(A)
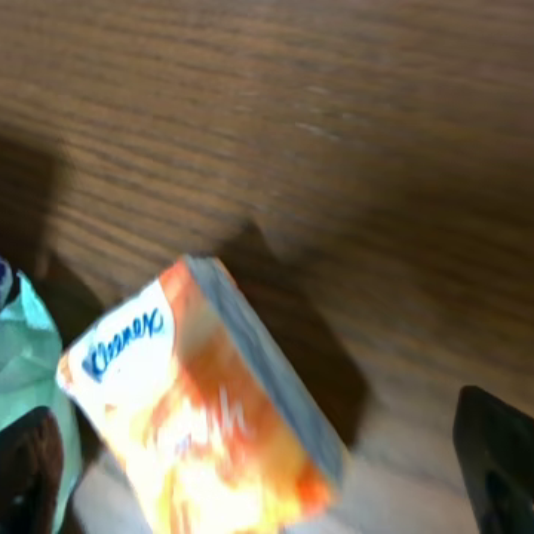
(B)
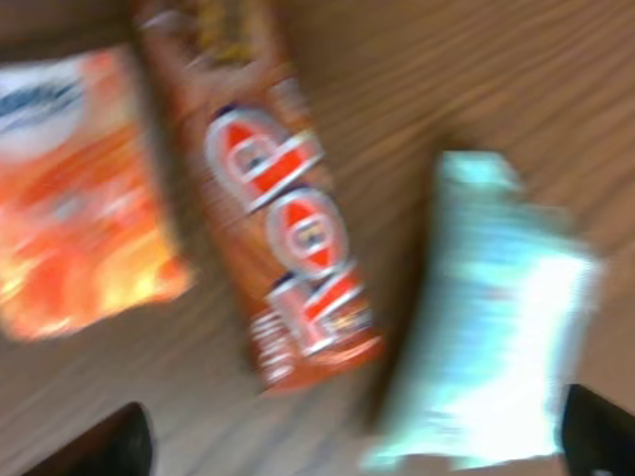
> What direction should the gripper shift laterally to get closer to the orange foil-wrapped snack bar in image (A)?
Left
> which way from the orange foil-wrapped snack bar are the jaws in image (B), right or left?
Right
